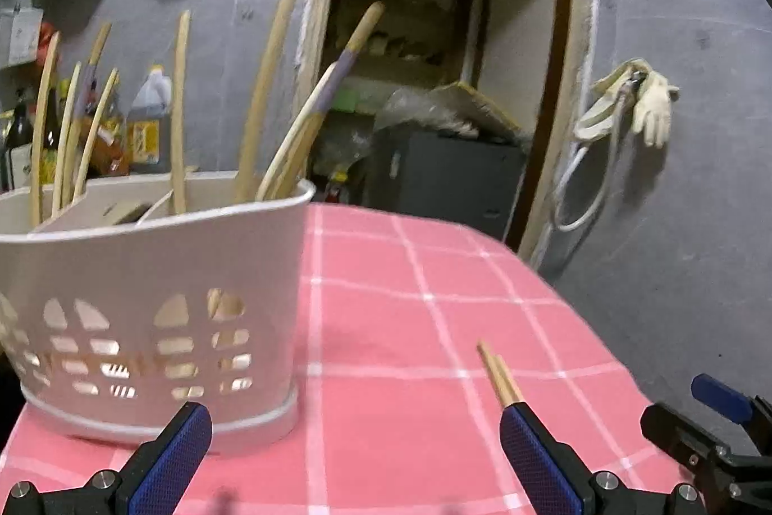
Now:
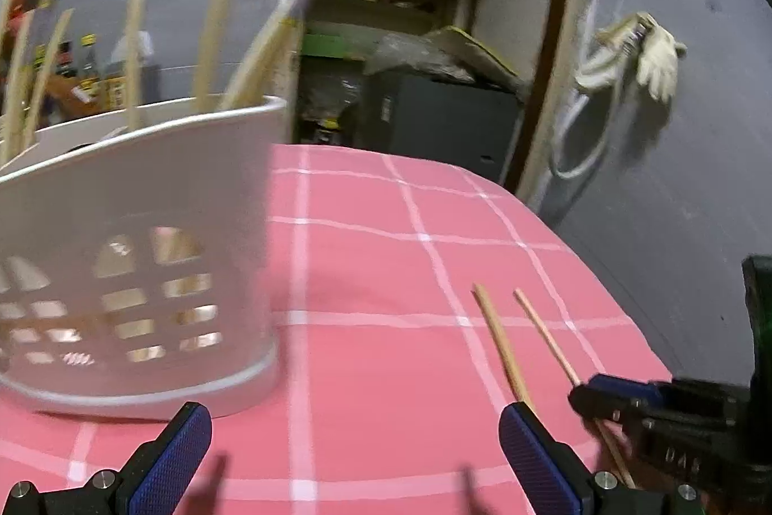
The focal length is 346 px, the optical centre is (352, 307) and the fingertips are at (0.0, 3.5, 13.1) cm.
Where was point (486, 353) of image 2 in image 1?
[482, 401]
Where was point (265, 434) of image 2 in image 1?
[286, 467]
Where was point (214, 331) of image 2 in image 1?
[246, 377]
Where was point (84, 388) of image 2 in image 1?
[124, 418]
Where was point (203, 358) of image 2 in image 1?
[235, 399]
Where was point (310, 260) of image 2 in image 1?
[324, 317]
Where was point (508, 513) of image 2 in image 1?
out of view
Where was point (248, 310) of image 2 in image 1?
[277, 362]
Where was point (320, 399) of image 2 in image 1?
[333, 439]
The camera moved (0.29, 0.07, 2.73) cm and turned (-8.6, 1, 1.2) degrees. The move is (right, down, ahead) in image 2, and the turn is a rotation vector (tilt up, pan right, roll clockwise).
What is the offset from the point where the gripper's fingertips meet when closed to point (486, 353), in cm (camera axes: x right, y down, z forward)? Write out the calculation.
In image 1: (482, 401)
Lens distortion: too large to triangulate
Depth by eye ≈ 20.0 cm
Right of the camera ≈ 8.3 cm
Down from the camera ≈ 2.8 cm
Offset = (right, down, depth) - fingertips = (8.3, 2.8, 20.0) - (0.0, 3.5, 13.1) = (8.3, -0.7, 6.9) cm
Is that point where the fingertips would close? no
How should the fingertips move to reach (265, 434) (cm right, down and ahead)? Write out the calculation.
In image 1: (286, 467)
Lens distortion: too large to triangulate
Depth by eye ≈ 14.4 cm
Right of the camera ≈ -3.9 cm
Down from the camera ≈ 5.7 cm
Offset = (right, down, depth) - fingertips = (-3.9, 5.7, 14.4) - (0.0, 3.5, 13.1) = (-3.9, 2.2, 1.3) cm
Is that point where the fingertips would close? no
